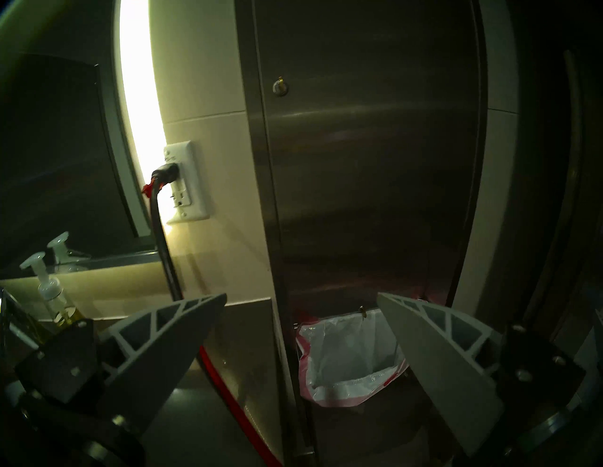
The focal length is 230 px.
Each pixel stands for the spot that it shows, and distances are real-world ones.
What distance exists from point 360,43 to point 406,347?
1.256 ft

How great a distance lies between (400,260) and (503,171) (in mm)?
297

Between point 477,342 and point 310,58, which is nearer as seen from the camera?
point 477,342

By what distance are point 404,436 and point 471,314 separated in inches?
22.13

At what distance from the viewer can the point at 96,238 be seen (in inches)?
11.81

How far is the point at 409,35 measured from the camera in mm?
292

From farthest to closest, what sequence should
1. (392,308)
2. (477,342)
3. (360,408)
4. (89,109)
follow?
(360,408), (89,109), (392,308), (477,342)

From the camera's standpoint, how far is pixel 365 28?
0.924 feet

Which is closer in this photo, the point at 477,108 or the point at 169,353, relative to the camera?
the point at 169,353

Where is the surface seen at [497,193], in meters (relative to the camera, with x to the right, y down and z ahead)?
(0.432, -0.091, 0.444)

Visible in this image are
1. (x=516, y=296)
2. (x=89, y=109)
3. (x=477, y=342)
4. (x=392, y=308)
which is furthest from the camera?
(x=516, y=296)

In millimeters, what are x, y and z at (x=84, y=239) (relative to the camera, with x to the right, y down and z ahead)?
(-331, 8, 298)

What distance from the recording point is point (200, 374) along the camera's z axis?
0.314 m

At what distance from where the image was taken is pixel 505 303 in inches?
24.14

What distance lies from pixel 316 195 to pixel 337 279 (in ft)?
0.615

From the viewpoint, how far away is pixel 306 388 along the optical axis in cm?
42.8

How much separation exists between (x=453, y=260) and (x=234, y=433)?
532mm

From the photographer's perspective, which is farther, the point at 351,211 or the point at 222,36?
the point at 351,211

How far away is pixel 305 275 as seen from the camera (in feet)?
1.462

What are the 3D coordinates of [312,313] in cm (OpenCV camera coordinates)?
(3.0, 19.8, 56.8)

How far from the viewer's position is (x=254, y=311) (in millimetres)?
418

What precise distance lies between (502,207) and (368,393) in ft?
1.651

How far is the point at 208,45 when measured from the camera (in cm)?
26.7
